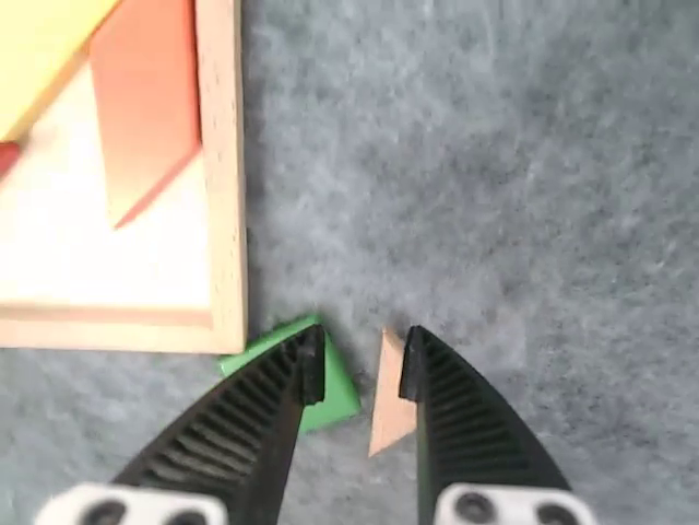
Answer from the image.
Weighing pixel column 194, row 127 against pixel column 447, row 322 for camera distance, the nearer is pixel column 194, row 127.
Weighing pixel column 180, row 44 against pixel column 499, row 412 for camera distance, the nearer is pixel column 499, row 412.
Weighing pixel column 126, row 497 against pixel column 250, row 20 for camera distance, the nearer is pixel column 126, row 497.
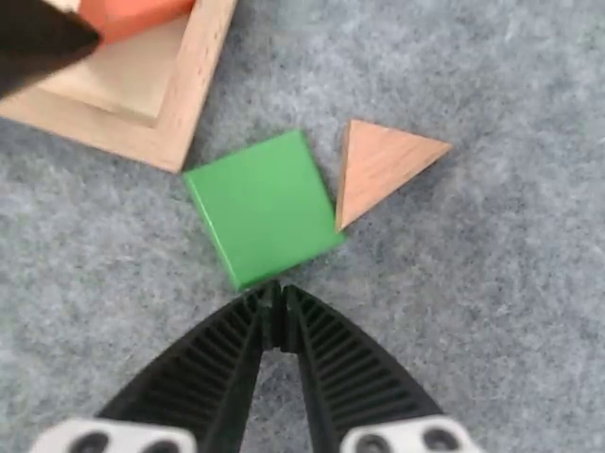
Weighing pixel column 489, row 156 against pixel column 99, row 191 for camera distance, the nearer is pixel column 99, row 191.
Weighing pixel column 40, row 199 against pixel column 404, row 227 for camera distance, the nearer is pixel column 40, row 199.
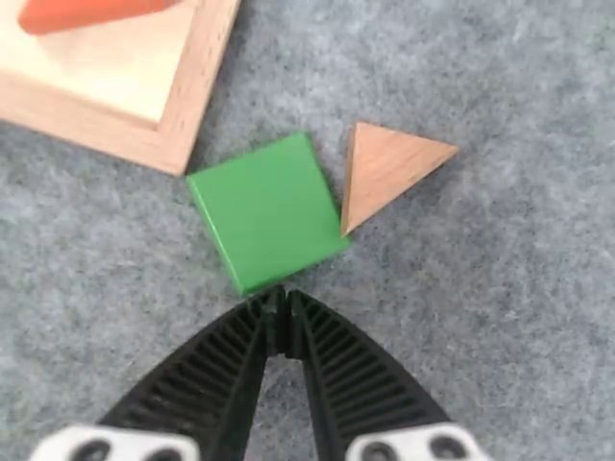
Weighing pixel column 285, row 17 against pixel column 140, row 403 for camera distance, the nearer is pixel column 140, row 403.
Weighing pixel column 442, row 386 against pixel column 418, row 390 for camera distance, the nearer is pixel column 418, row 390.
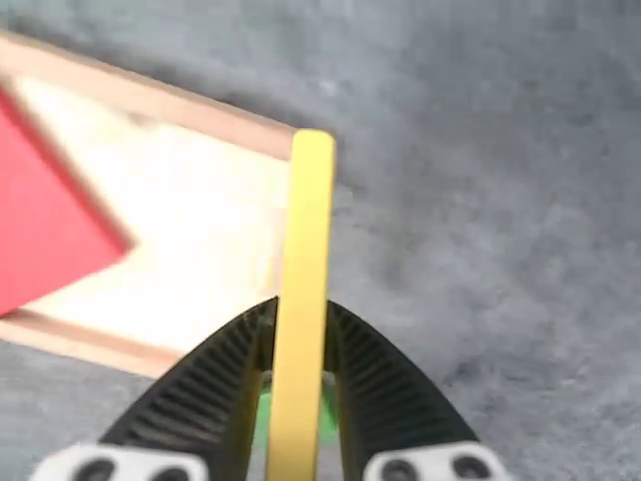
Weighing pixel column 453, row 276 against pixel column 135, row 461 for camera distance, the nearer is pixel column 135, row 461.
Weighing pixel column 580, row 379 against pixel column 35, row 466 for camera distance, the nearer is pixel column 580, row 379.
